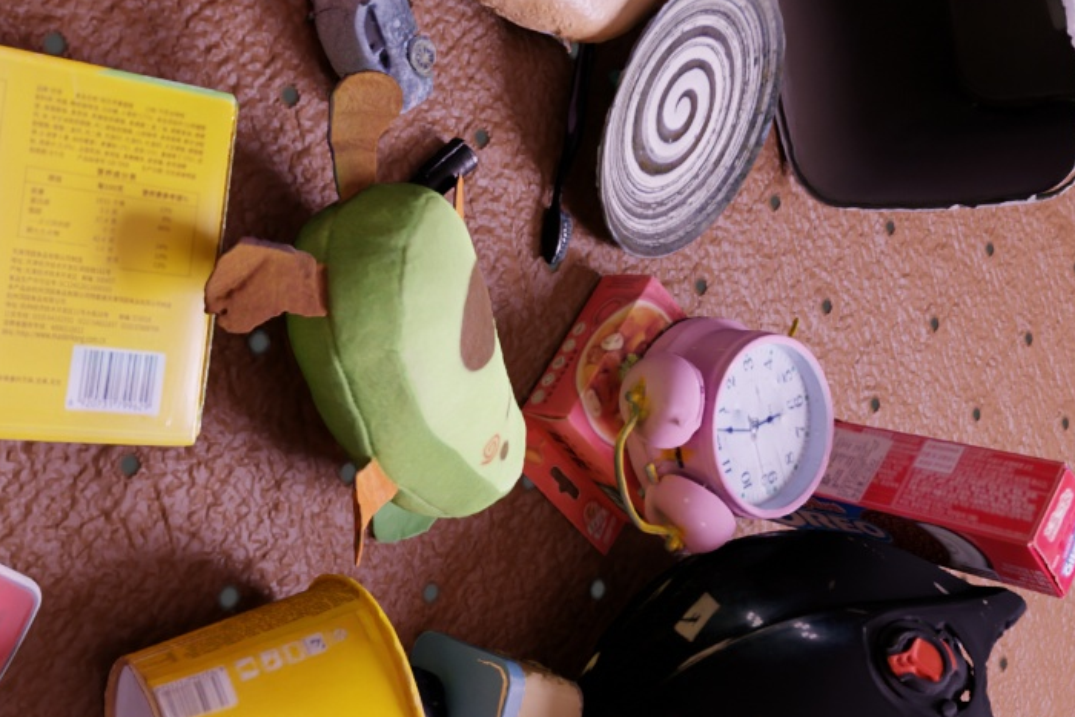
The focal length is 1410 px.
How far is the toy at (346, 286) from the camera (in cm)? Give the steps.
Edges: (330, 133), (523, 461)
True size: about 18.2 cm
Size in pixels = sqrt((523 - 330)^2 + (461 - 133)^2) = 381 px
Distance = focal length * true size / size in pixels = 1410 * 18.2 / 381 = 67.4 cm
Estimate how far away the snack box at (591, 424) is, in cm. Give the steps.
Edges: (653, 278), (578, 531)
True size: about 15.3 cm
Size in pixels = sqrt((653 - 578)^2 + (531 - 278)^2) = 264 px
Distance = focal length * true size / size in pixels = 1410 * 15.3 / 264 = 81.7 cm
